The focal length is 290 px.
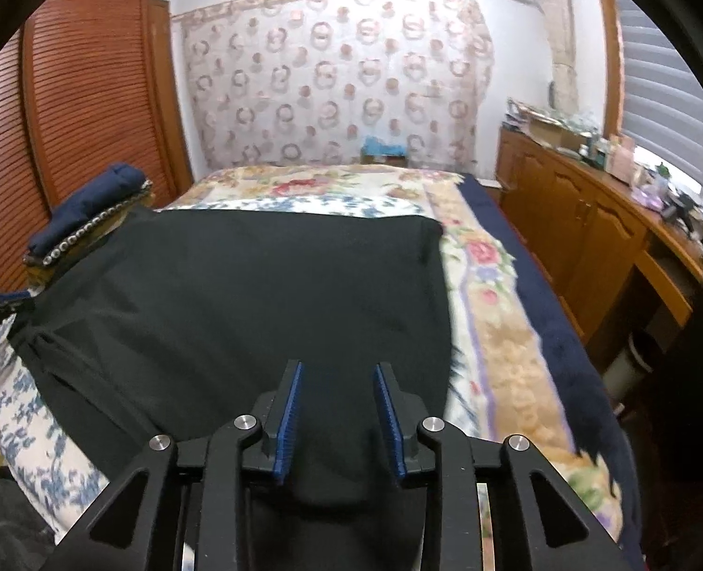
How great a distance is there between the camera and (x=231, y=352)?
0.633ft

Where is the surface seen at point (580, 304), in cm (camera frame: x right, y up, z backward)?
(104.0, -7.5, -100.4)

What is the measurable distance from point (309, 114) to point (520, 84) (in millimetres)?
1603

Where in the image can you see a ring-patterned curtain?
[341,82]

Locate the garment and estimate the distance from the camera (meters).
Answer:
[252,307], 0.232 meters

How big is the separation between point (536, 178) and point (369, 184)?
3.355 feet

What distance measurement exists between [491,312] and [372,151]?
161.7 cm

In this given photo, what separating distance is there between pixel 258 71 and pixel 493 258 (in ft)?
6.531

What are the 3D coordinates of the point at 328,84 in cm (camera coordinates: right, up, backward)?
(-14.5, 140.7, -166.3)

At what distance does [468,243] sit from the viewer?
2.666 feet

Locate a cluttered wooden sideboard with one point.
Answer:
(594, 218)

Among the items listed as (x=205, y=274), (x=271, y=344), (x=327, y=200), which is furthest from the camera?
(x=327, y=200)

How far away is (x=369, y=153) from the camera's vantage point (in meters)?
1.856

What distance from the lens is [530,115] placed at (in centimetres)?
123.9

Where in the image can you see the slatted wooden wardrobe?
(78, 115)

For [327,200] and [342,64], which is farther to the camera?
[342,64]

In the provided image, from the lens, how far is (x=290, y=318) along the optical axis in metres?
0.223

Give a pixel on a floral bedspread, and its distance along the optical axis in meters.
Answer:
[486,283], 0.668 meters

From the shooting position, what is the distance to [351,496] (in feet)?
0.395

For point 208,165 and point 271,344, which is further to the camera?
point 208,165

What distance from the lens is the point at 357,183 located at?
123.3cm

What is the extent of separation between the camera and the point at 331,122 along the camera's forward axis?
183.7 centimetres
